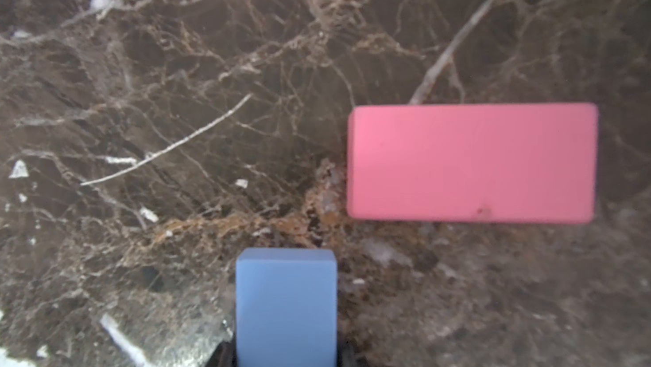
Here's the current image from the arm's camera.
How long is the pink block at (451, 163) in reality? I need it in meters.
Roughly 0.062 meters at its longest.
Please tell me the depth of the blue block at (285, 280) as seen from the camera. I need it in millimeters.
Maybe 83 millimeters.
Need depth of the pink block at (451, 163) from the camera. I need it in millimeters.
Looks like 79 millimeters.
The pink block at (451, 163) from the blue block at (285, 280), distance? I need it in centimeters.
Around 5.3 centimeters.
